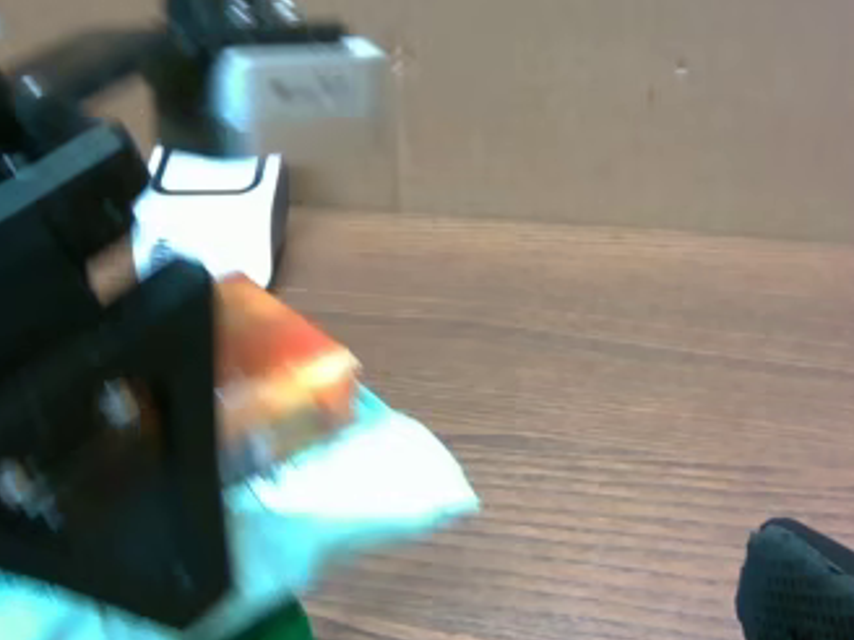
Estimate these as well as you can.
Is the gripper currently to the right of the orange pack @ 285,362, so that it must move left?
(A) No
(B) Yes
B
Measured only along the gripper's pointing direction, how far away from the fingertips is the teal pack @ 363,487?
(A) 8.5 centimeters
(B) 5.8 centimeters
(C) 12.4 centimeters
A
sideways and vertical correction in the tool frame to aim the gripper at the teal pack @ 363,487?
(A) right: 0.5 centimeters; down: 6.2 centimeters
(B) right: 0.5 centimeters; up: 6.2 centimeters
A
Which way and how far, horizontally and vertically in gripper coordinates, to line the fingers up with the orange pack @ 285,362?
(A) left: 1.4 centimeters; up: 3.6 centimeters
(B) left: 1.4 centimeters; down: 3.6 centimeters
B
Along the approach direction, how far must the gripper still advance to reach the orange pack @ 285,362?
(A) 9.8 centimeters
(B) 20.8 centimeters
A
